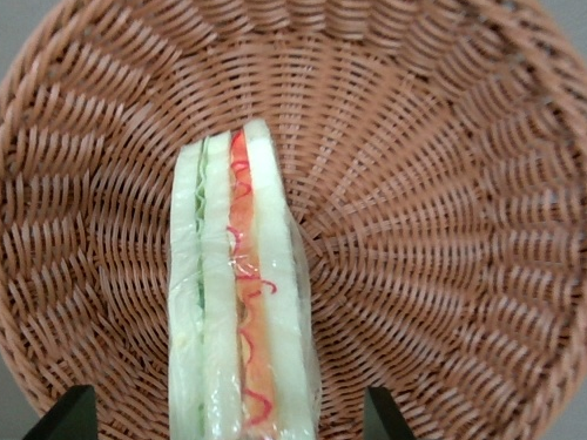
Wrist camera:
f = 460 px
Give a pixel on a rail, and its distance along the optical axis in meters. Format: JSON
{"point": null, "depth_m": null}
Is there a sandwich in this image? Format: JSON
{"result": true}
